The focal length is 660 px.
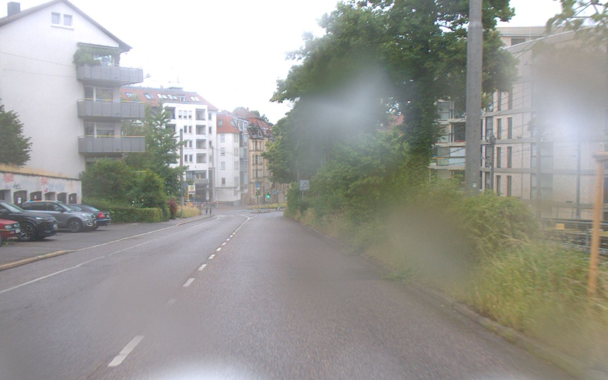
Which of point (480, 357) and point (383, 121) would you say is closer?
point (480, 357)

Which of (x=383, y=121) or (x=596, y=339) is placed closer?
(x=596, y=339)

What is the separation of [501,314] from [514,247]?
4.07ft

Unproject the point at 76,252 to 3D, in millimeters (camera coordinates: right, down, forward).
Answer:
(-7498, 1947, 21539)

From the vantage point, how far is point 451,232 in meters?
12.4

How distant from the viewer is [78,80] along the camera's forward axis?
5344 cm

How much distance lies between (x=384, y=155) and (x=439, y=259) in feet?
36.4

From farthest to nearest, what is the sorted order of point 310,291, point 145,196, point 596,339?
point 145,196 > point 310,291 > point 596,339

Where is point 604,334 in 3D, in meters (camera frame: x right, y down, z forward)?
(2.70, 1.23, 6.06)

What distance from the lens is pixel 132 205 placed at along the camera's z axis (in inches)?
1986

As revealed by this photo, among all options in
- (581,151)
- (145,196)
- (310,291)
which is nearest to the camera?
(310,291)

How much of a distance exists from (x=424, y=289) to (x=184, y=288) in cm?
422

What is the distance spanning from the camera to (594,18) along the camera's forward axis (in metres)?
7.72

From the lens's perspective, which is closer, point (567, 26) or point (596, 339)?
point (596, 339)

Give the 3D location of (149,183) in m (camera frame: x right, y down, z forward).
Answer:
(-12.12, -0.50, 51.51)

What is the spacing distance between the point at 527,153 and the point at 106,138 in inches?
1589

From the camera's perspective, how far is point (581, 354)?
6.12 meters

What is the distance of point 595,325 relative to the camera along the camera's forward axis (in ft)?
20.4

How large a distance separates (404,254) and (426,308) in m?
4.49

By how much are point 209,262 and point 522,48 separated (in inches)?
349

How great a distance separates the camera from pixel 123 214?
1956 inches

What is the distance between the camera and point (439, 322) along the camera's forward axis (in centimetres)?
864

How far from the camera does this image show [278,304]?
32.8ft
